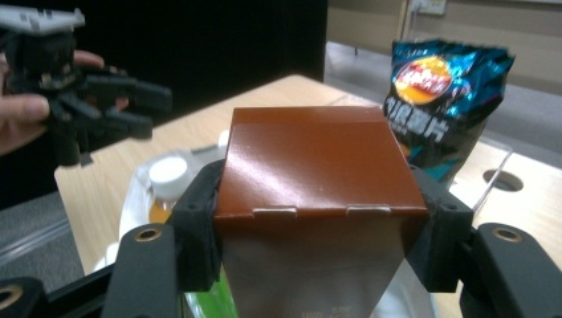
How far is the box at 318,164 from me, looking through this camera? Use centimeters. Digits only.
8
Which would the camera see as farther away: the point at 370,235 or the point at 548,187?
point at 548,187
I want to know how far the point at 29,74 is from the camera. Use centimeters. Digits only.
26
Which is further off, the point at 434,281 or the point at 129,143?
point at 129,143
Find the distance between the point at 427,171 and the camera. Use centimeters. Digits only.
34
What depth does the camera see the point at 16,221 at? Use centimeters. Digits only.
127
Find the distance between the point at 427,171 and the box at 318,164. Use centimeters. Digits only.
30
